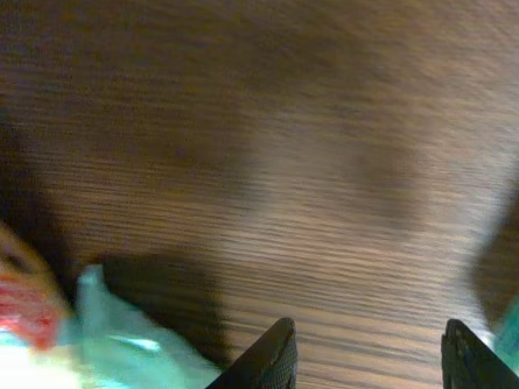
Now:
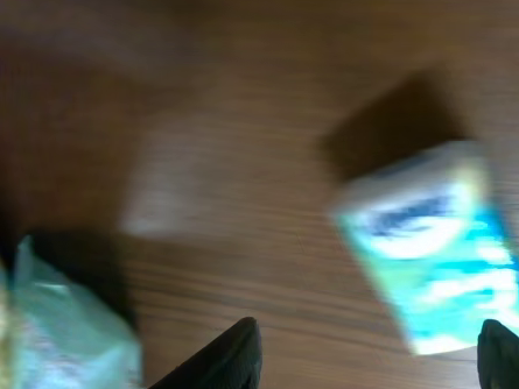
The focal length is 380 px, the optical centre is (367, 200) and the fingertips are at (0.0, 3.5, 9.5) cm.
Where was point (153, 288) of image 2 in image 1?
[259, 330]
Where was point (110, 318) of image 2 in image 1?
[211, 377]
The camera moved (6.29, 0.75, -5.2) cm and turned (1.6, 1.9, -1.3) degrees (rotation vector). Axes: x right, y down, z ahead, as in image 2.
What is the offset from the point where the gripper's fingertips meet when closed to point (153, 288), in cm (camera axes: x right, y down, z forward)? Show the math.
Same point in image 1: (259, 330)
Lens distortion: small
Corrected for the turn = (259, 330) rotated by (-1.6, -1.9, 1.3) degrees = (241, 341)
Shift in x = 241 − 153 = 88 px
Pixels from centre = 241 − 367 = -126 px
Depth = (focal length × move right − pixels from centre × move ahead) / shift = (380 × 6.29 − (-126) × (-5.2)) / 88 = (2390.2 − 655.2) / 88 = 1735 / 88 = 19.7 cm
Right of the camera ≈ -11.2 cm
Down from the camera ≈ 4.7 cm
Offset = (right, down, depth) − fingertips = (-11.2, 4.7, 19.7) − (0.0, 3.5, 9.5) = (-11.2, 1.2, 10.2) cm
Between the fingers? no
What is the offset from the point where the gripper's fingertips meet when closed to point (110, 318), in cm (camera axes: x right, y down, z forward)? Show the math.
Same point in image 1: (211, 377)
Lens distortion: small
Corrected for the turn = (211, 377) rotated by (-1.6, -1.9, 1.3) degrees = (190, 389)
Shift in x = 190 − 110 = 80 px
Pixels from centre = 190 − 367 = -177 px
Depth = (focal length × move right − pixels from centre × move ahead) / shift = (380 × 6.29 − (-177) × (-5.2)) / 80 = (2390.2 − 920.4) / 80 = 1469.8 / 80 = 18.4 cm
Right of the camera ≈ -12.6 cm
Down from the camera ≈ 5.8 cm
Offset = (right, down, depth) − fingertips = (-12.6, 5.8, 18.4) − (0.0, 3.5, 9.5) = (-12.6, 2.3, 8.9) cm
Between the fingers? no
